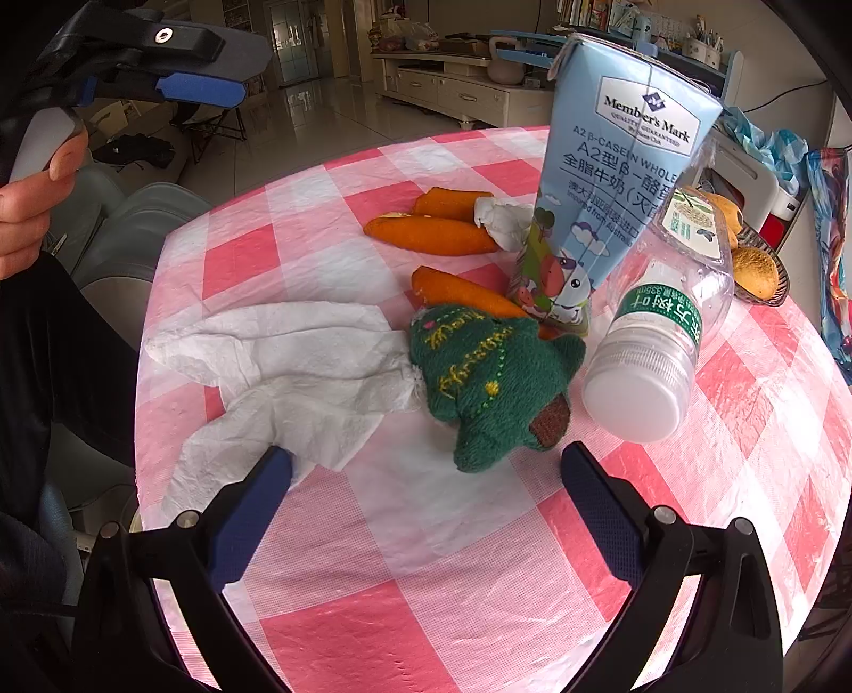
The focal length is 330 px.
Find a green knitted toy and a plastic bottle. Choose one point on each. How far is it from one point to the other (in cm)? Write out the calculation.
Green knitted toy: pixel (489, 371), depth ≈ 10.3 cm
Plastic bottle: pixel (670, 297), depth ≈ 9.2 cm
Gap across the image ≈ 7.1 cm
Depth gap = 10.3 − 9.2 = 1.1 cm
Total distance = √(gap across the image² + depth gap²) = √(7.1² + 1.1²) = 7.2 cm
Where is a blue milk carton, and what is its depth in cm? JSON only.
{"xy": [628, 121], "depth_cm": 5.5}
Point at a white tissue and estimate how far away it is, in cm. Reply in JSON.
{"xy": [306, 378], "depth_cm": 12.0}
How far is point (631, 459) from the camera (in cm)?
10.6
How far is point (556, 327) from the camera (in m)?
0.13
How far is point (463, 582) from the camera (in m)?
0.09
